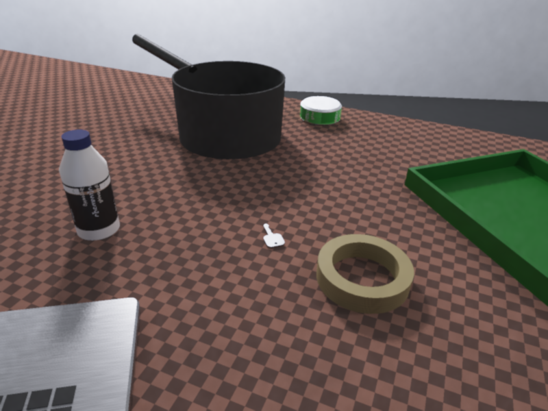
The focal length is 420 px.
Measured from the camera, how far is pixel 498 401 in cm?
37.3

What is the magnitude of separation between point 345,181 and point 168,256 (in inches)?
12.26

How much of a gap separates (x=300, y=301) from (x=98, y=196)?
0.272 m

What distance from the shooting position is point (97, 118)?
2.846ft

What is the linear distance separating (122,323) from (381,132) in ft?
2.052

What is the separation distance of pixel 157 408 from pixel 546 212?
0.587 m

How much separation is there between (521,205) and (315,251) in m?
0.337

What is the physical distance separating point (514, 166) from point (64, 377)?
0.741 metres

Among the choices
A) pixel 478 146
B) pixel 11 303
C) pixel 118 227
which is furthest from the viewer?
pixel 478 146

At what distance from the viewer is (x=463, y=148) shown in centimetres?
79.9

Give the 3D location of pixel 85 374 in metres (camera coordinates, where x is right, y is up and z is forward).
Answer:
(-0.165, -0.147, 0.370)

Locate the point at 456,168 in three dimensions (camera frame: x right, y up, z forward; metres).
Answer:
(0.298, 0.061, 0.692)

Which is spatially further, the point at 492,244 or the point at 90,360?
the point at 492,244

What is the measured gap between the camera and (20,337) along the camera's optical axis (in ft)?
1.311

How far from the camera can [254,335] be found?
425mm

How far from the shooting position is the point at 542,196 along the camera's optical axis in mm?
657

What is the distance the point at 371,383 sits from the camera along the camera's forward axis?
0.384 metres

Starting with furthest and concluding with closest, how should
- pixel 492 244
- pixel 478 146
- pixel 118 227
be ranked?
pixel 478 146 > pixel 118 227 > pixel 492 244

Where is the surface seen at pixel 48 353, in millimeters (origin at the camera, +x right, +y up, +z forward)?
(-206, -135, 386)

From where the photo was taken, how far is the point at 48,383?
36.1 cm

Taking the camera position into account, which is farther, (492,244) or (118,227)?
(118,227)

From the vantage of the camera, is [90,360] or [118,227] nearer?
[90,360]

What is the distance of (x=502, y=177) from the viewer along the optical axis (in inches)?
27.80
